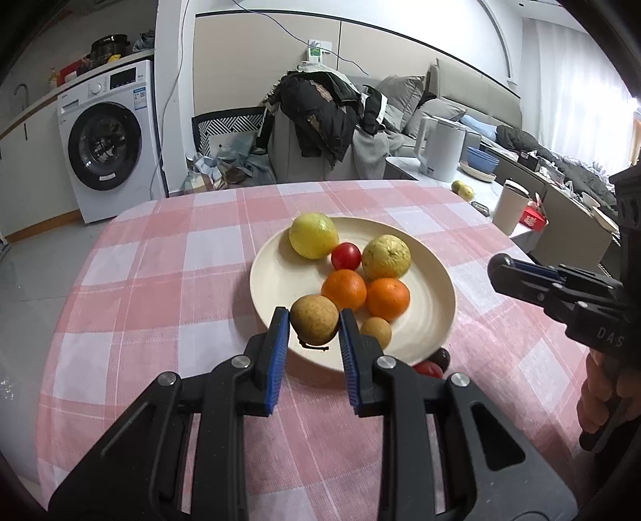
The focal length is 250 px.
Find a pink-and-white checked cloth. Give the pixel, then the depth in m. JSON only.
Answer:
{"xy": [168, 280], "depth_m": 0.222}

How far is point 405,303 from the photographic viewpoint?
0.629 feet

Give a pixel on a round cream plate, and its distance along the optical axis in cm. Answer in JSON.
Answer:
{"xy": [434, 299], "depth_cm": 21.8}

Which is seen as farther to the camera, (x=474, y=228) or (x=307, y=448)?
(x=474, y=228)

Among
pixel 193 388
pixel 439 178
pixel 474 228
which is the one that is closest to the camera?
pixel 193 388

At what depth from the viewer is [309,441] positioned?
12.6 centimetres

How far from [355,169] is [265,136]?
1.841 feet

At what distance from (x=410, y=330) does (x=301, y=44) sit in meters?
1.689

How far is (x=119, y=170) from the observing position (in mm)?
865

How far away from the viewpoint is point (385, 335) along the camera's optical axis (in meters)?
0.169

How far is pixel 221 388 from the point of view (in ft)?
0.208

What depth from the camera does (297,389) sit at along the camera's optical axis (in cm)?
15.6

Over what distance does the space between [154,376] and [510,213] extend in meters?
0.734

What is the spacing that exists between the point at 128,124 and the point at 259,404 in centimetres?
124.0

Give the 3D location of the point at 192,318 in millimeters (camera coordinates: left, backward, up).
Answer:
(106, -192, -58)

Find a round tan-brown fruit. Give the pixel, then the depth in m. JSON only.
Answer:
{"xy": [314, 324], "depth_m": 0.109}

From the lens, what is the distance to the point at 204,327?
18.7cm

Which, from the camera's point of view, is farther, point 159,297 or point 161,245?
point 161,245

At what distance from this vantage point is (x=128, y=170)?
2.917 feet

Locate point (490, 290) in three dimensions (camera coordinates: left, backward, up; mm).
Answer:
(-220, -246, -48)
